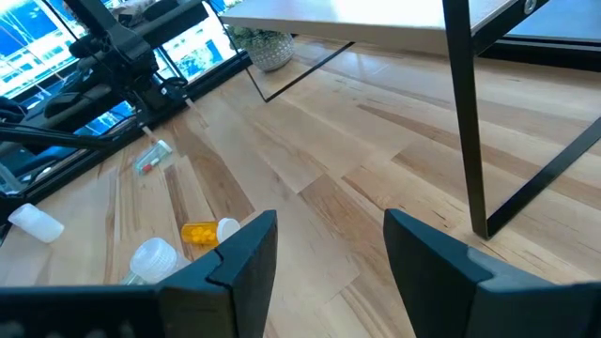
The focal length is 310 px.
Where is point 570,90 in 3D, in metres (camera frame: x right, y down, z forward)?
(0.236, -0.070, 0.268)

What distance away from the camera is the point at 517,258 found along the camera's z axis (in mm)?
190

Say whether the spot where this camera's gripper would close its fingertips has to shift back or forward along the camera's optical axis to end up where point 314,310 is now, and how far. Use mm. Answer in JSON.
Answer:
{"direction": "forward", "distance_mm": 110}

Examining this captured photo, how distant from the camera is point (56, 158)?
71.8 cm

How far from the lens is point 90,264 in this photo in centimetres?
37.6

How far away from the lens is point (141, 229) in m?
0.385

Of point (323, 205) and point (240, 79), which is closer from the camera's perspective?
point (323, 205)

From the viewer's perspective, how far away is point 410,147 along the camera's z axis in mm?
296

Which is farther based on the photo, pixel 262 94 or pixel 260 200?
pixel 262 94

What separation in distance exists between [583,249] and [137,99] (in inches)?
28.39

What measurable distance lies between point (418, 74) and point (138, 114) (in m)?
0.586

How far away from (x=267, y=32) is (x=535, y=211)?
496 millimetres

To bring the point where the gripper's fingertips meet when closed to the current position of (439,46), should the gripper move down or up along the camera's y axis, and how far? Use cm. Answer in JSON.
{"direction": "up", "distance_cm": 7.3}

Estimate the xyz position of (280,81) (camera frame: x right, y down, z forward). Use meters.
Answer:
(-0.047, -0.161, 0.555)

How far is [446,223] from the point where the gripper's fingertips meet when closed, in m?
0.152

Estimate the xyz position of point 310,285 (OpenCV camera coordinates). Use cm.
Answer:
(0.3, 9.0, 23.3)

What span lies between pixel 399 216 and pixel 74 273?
1.437ft

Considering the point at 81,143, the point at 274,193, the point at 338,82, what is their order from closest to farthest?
the point at 274,193 < the point at 338,82 < the point at 81,143

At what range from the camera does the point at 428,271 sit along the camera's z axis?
0.246 ft

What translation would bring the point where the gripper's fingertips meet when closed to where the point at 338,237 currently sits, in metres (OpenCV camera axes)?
(0.017, 0.038, 0.146)

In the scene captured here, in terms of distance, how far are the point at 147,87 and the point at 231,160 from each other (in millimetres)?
351

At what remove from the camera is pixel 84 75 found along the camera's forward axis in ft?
1.964

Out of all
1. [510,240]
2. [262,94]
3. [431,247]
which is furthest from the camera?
[262,94]

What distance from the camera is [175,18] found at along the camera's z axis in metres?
0.932

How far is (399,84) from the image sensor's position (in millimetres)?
383

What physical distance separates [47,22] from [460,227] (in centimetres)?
206.1

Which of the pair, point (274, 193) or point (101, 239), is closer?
point (274, 193)
